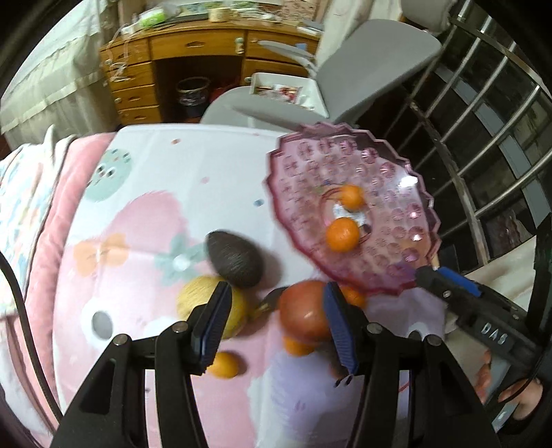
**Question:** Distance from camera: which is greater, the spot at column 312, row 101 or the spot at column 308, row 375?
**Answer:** The spot at column 312, row 101.

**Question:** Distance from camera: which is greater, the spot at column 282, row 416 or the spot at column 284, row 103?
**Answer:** The spot at column 284, row 103.

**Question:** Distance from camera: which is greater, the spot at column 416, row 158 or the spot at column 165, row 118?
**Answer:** The spot at column 165, row 118.

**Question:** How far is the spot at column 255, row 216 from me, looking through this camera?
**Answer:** Roughly 0.294 m from the viewpoint.

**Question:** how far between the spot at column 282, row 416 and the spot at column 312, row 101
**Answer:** Best guess: 0.899 m.

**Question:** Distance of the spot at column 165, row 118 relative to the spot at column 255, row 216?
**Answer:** ~1.254 m

